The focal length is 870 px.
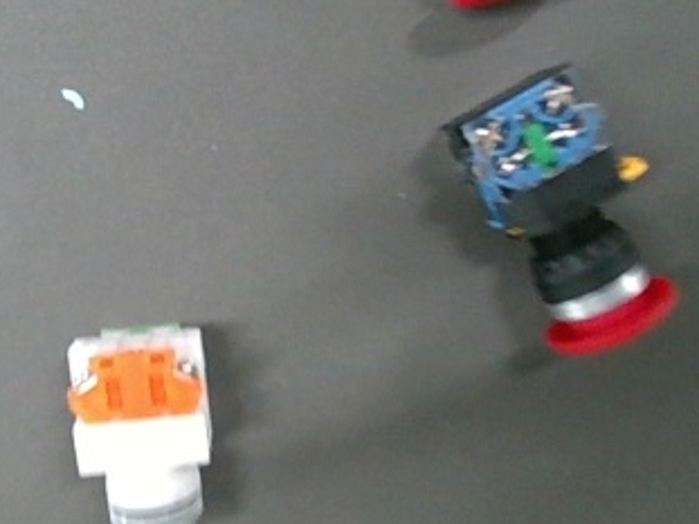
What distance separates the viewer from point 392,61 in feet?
0.835

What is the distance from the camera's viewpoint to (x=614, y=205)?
0.271 m

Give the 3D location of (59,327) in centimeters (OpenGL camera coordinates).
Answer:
(-8.6, -1.9, -25.4)

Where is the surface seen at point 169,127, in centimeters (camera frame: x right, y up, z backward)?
(-5.1, 3.8, -24.9)

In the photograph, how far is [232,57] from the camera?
248 millimetres

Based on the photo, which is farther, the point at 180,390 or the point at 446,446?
the point at 446,446

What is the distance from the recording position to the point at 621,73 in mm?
264

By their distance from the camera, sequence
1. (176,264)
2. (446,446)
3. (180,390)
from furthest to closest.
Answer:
(446,446)
(176,264)
(180,390)

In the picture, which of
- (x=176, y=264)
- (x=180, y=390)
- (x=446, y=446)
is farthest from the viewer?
(x=446, y=446)

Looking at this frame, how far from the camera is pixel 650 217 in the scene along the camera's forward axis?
0.273 metres

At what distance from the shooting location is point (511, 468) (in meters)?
0.281

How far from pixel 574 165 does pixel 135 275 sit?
0.416 ft

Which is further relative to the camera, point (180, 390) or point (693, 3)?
point (693, 3)

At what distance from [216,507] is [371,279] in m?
0.087

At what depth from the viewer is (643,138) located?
0.880 feet

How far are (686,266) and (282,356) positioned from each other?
129 mm

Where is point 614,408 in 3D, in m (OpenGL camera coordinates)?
(0.085, -0.047, -0.282)

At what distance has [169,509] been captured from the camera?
240mm

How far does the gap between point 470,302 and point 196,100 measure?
0.101 meters

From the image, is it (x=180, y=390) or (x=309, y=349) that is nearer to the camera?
(x=180, y=390)

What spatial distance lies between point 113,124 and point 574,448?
175mm

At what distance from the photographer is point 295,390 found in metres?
0.267

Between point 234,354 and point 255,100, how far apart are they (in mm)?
75
